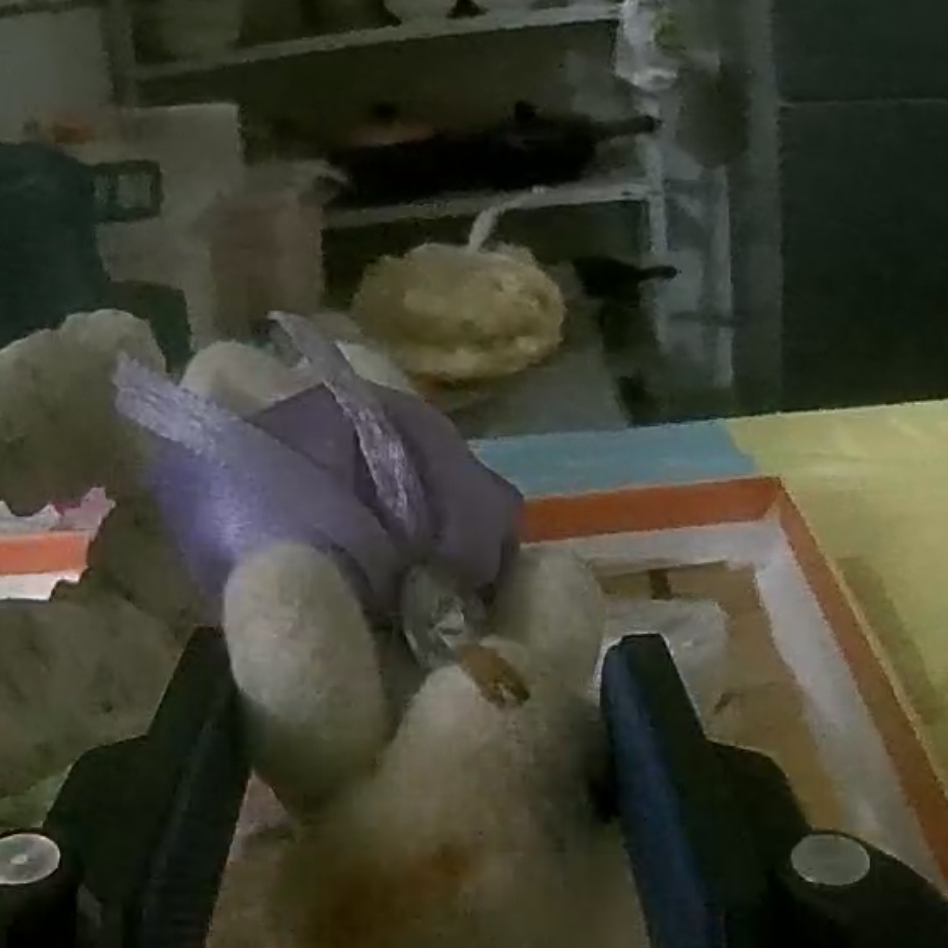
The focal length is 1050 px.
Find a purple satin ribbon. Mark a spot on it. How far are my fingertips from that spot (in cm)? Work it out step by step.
Where the fingertips would meet: at (447, 673), depth: about 12.9 cm
Purple satin ribbon: at (359, 469), depth: about 13.3 cm
Ahead = object depth - fingertip depth = 13.3 - 12.9 = 0.4 cm
Right of the fingertips: about -1.1 cm
Down from the fingertips: about -2.6 cm
Total distance = sqrt(ahead^2 + right^2 + down^2) = sqrt(0.4^2 + (-1.1)^2 + (-2.6)^2) = 2.9 cm
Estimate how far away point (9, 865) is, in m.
0.072
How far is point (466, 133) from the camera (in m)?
2.071
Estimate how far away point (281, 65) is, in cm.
206.8
